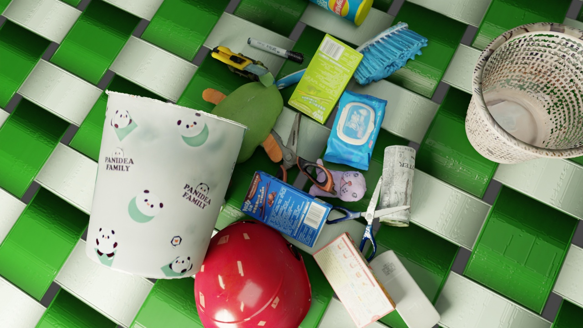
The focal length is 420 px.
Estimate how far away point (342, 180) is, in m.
0.787
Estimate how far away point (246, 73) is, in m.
0.874
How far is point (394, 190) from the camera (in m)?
0.755
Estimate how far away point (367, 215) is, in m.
0.758
